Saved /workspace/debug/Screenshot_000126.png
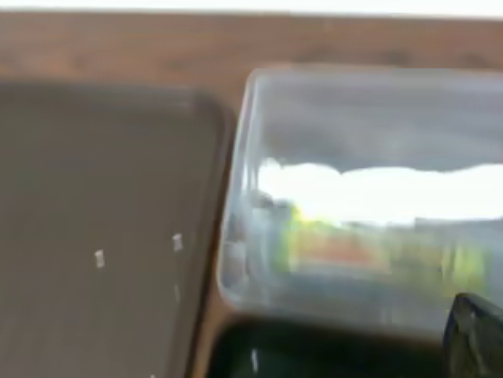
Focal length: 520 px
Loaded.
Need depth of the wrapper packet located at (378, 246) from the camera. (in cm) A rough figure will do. 36
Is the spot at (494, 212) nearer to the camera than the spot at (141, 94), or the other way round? spot at (494, 212)
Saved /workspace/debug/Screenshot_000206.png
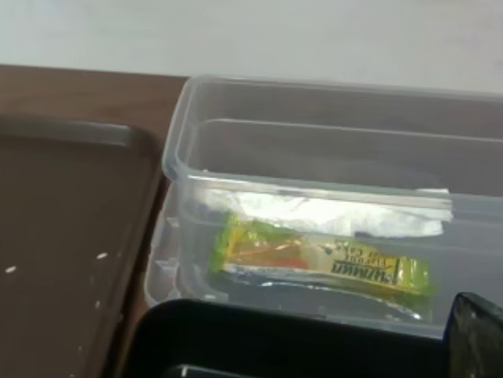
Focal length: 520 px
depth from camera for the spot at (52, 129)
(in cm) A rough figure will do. 46
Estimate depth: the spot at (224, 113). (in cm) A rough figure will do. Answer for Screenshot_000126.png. 46
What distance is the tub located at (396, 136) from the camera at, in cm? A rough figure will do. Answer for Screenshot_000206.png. 38
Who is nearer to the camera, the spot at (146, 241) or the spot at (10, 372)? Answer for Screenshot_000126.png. spot at (10, 372)
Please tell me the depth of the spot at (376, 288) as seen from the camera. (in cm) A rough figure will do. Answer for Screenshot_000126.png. 35
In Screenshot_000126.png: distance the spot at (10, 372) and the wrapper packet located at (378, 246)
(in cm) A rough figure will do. 26
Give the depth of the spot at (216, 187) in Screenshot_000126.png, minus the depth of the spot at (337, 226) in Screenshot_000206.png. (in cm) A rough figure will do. 6
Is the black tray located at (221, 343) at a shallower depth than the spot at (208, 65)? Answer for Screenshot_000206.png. Yes.
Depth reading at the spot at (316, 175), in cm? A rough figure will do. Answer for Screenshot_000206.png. 40
